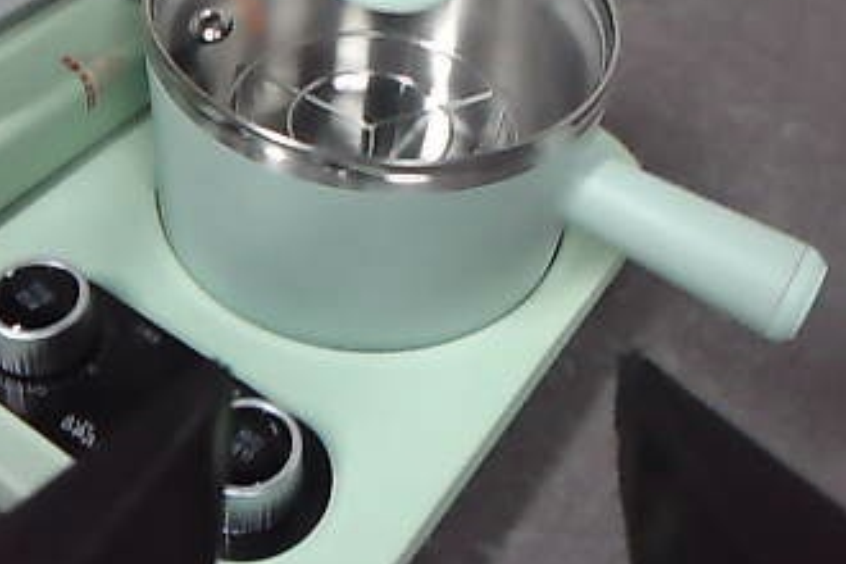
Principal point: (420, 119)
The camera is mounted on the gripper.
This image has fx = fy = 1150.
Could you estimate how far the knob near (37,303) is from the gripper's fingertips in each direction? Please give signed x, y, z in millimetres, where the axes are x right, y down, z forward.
-120, 28, 236
